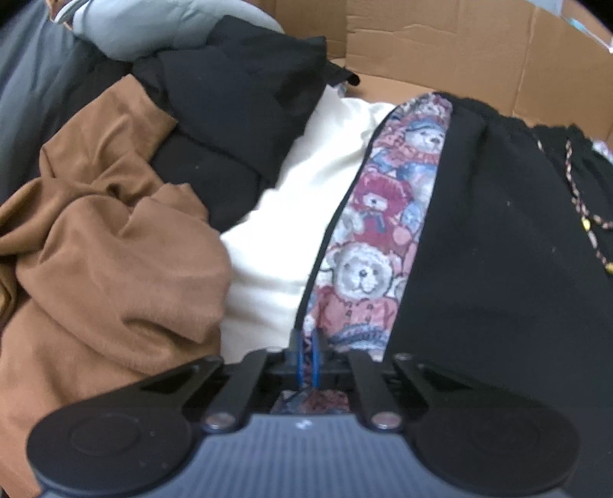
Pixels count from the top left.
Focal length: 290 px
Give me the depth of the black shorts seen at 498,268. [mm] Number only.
165
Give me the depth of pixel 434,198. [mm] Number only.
180
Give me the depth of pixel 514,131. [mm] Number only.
224
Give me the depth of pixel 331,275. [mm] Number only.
161
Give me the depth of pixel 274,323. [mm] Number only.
165
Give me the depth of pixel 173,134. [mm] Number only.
186
